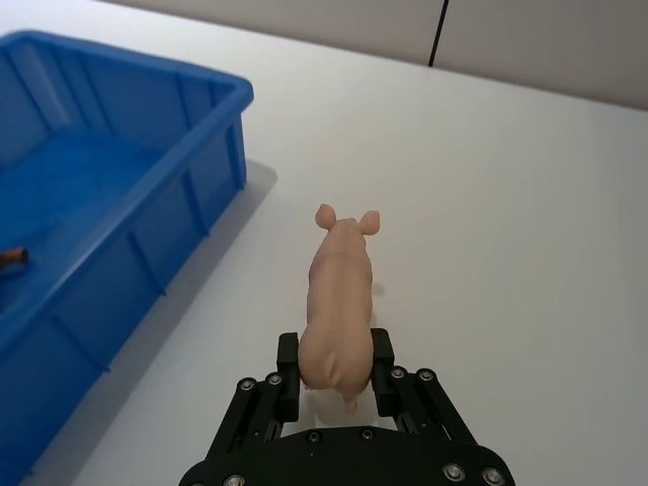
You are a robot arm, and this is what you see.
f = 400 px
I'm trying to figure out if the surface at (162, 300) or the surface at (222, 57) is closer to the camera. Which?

the surface at (162, 300)

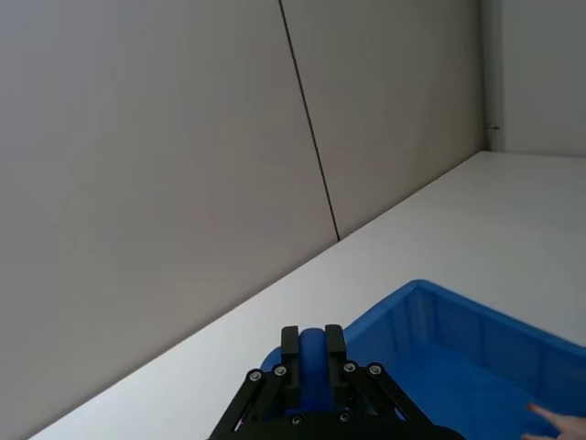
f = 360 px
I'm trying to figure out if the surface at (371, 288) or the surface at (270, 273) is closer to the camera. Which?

the surface at (371, 288)

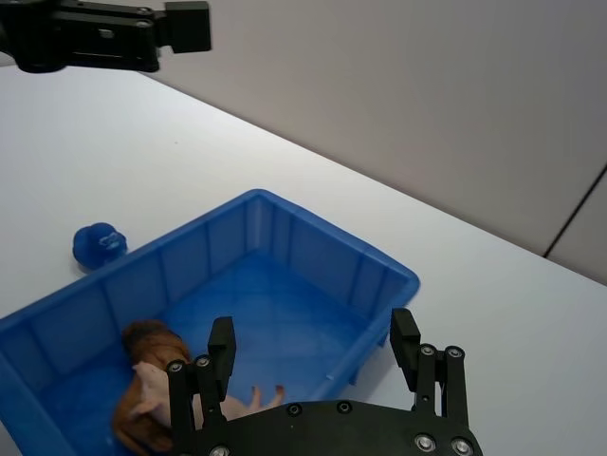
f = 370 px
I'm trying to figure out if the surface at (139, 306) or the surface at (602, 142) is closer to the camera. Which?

the surface at (139, 306)

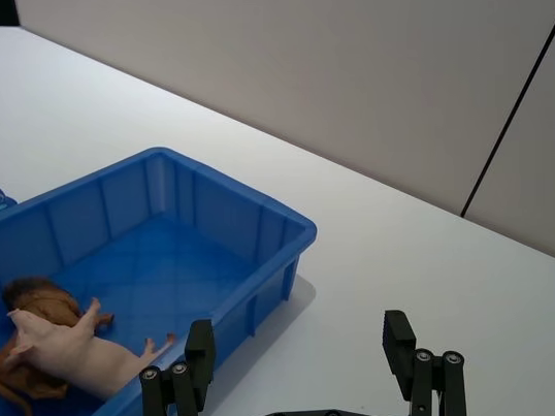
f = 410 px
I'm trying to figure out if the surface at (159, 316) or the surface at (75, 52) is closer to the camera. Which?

the surface at (159, 316)

